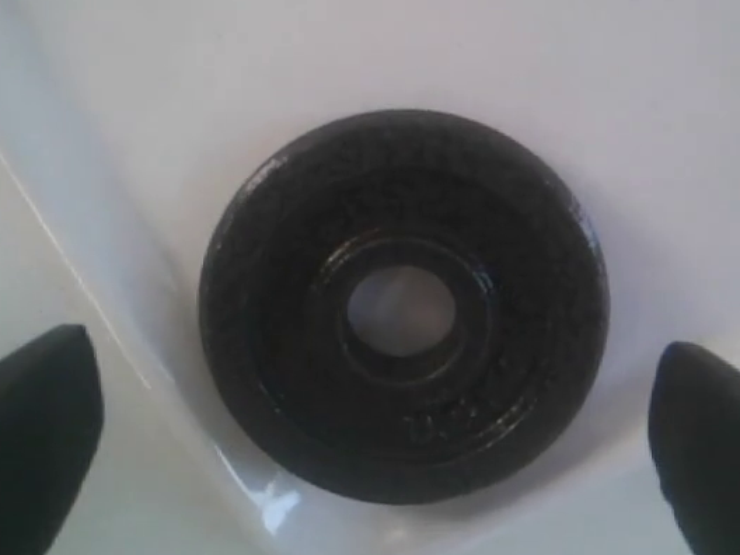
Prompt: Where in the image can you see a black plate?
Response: 286,311

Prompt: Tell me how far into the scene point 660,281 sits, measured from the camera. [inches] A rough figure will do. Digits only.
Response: 7

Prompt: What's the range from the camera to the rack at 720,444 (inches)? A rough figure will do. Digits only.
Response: Can't see any rack

